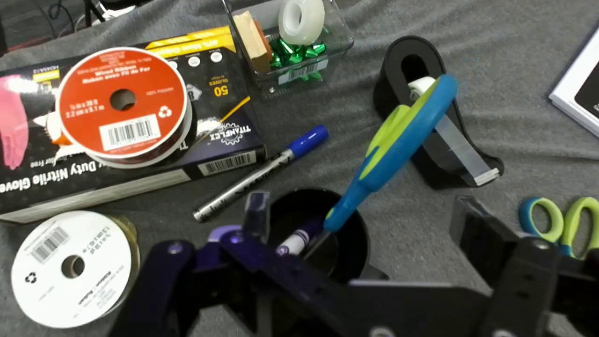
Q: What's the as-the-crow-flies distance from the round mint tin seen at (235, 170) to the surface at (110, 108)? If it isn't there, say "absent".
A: absent
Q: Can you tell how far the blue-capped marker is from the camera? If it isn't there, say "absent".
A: Roughly 34.7 cm
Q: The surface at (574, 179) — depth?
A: Roughly 38.7 cm
